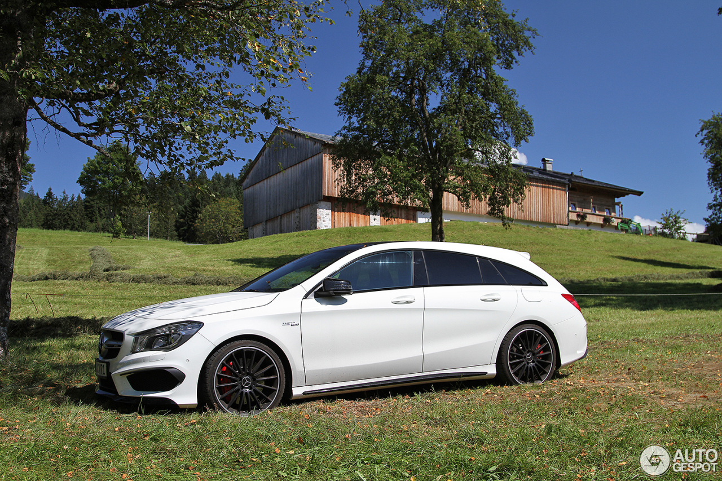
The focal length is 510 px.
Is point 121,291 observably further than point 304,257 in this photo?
Yes

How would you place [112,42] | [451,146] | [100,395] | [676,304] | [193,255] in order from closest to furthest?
[100,395] < [112,42] < [676,304] < [451,146] < [193,255]

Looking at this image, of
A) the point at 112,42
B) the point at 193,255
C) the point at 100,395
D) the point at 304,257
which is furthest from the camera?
the point at 193,255

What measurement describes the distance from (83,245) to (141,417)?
125ft

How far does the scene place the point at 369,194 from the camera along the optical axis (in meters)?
23.4

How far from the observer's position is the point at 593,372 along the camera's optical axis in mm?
6324

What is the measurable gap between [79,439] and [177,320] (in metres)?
1.23

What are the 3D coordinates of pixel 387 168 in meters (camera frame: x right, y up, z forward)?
(1.17, 3.22, 22.70)

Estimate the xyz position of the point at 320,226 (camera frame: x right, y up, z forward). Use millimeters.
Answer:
(-3257, 1078, 40594)

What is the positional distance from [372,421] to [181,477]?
1668 millimetres

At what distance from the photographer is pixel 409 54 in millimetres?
23094

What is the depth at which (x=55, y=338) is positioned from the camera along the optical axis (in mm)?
8375

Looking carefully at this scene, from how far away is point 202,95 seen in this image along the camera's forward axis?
855cm

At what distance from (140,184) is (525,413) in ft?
23.1

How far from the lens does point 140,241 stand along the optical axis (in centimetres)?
4847

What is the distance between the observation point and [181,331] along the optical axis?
14.8 ft

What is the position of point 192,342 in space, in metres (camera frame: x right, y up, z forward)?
(-1.48, -0.89, 4.47)

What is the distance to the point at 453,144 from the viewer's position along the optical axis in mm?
22656

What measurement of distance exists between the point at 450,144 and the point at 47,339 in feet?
59.0

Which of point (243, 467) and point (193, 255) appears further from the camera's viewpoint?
point (193, 255)

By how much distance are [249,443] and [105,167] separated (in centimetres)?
690

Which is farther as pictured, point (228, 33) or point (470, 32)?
point (470, 32)

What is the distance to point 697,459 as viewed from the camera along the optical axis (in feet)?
11.0
